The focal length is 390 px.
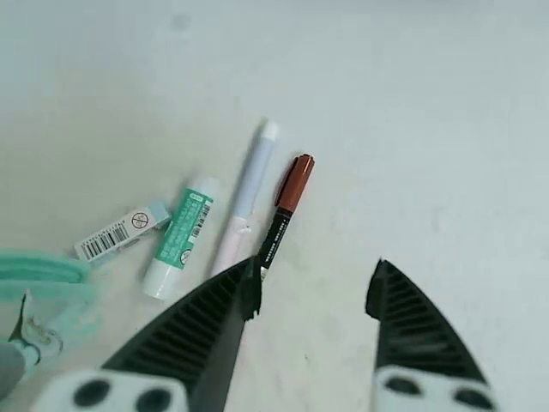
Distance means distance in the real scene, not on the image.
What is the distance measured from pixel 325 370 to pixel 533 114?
257 millimetres

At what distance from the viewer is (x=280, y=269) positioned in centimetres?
27.4

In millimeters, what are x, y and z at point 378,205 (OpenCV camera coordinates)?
(71, 0, 287)

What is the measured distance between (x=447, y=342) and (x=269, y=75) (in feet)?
0.796

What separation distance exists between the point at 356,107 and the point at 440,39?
0.301 ft

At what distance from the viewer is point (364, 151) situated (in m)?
0.290

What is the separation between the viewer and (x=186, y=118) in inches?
11.05

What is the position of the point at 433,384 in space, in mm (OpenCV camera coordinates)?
(30, 36, 78)

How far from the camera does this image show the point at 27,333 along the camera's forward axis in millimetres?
245

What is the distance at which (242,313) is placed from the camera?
0.390 ft

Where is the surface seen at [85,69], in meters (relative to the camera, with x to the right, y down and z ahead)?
(-0.142, -0.099, 0.280)

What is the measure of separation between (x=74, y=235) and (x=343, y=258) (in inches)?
7.34

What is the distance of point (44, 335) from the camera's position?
0.247 metres

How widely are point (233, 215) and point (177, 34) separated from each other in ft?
0.467

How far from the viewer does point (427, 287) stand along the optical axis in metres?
0.285

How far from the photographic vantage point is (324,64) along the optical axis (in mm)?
296

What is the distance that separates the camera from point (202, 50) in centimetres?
28.9

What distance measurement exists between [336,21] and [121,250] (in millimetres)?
233
